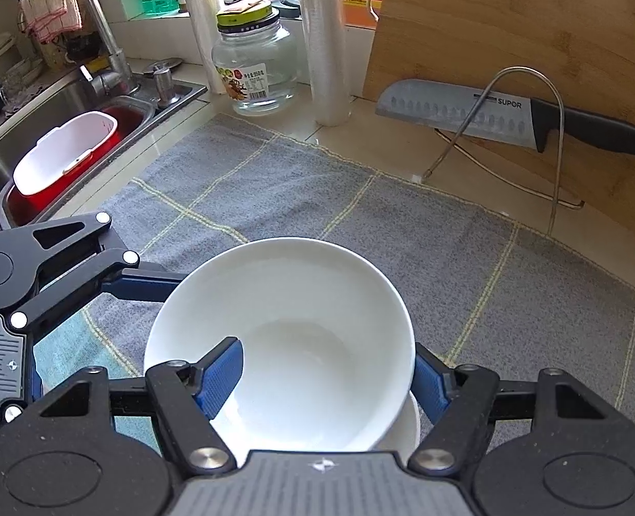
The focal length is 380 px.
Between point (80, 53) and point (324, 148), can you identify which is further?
point (80, 53)

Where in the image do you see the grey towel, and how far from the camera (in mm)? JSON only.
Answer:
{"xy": [315, 193], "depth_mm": 378}

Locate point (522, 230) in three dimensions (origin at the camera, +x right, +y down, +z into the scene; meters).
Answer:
(0.194, -0.026, 0.326)

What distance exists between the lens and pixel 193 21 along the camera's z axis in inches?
18.11

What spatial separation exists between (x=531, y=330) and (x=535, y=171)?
14.4 centimetres

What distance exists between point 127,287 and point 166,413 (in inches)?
4.20

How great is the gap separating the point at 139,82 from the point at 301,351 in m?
0.72

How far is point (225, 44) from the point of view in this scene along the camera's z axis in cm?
43.0

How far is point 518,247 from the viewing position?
0.32 m

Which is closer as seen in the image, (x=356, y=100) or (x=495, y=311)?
(x=495, y=311)

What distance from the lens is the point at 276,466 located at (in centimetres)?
5.4

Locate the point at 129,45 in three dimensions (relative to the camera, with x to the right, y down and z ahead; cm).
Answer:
(-45.5, -51.1, 73.8)

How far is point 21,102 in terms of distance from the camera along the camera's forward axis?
761 millimetres

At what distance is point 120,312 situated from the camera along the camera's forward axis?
320mm

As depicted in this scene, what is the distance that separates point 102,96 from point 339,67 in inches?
19.08

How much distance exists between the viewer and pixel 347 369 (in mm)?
146

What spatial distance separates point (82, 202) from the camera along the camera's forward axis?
1.426 ft

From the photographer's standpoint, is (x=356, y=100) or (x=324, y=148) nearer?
(x=324, y=148)
